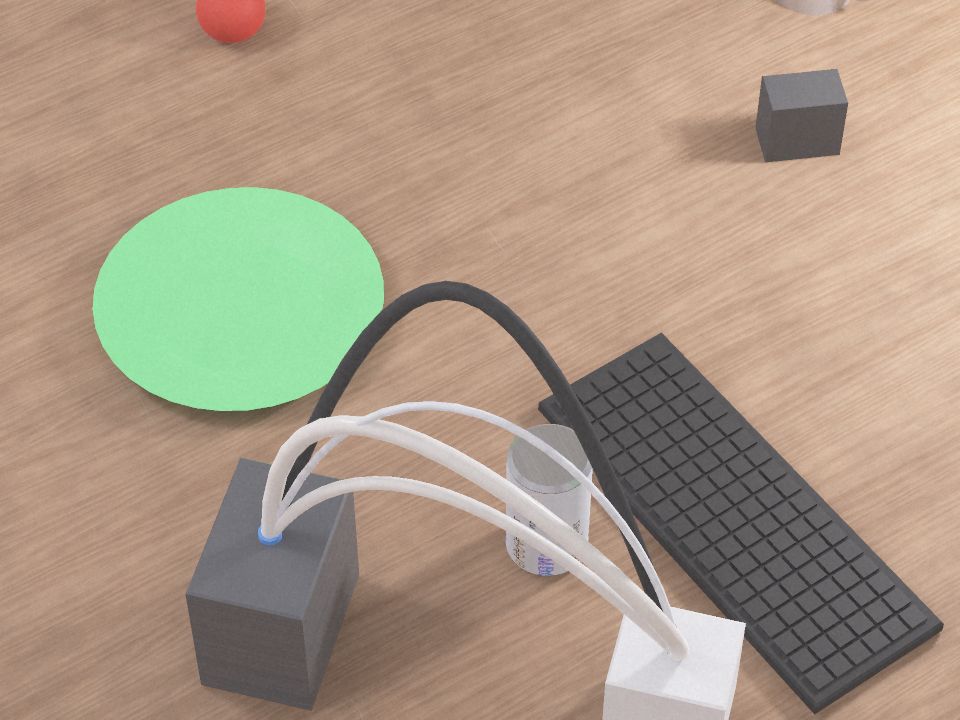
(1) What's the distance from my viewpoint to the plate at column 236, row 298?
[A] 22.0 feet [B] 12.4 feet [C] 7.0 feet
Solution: [C] 7.0 feet
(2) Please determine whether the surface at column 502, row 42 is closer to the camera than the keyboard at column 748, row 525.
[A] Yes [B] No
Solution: [B] No
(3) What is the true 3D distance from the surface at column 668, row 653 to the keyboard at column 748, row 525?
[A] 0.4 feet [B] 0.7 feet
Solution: [B] 0.7 feet
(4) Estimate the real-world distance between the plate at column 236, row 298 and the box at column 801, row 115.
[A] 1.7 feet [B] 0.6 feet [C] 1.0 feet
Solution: [A] 1.7 feet
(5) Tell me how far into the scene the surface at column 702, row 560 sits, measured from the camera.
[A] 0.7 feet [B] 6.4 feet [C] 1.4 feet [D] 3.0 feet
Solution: [B] 6.4 feet
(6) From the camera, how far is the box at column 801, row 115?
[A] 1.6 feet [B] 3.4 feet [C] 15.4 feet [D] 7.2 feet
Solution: [D] 7.2 feet
